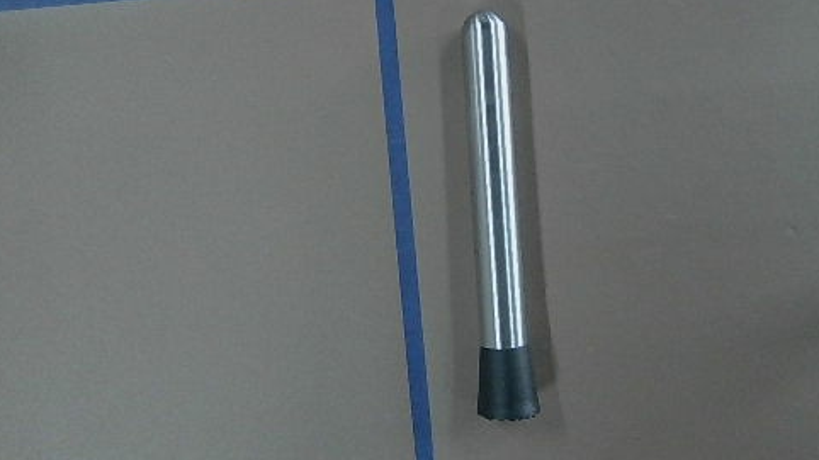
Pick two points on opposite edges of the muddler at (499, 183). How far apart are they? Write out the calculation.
Real span ≈ 20.6 cm
Endpoints: (493, 12), (509, 419)
Apparent span = √((509 − 493)² + (419 − 12)²) = 407 px
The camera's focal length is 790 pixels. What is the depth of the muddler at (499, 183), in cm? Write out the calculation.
Distance from the camera = focal length × real span / apparent span = 790 × 20.6 / 407 = 40.0 cm
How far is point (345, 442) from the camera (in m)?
0.42
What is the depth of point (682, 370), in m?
0.42
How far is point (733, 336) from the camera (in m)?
0.42
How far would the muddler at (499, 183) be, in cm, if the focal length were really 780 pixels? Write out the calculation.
Distance from the camera = focal length × real span / apparent span = 780 × 20.6 / 407 = 39.5 cm
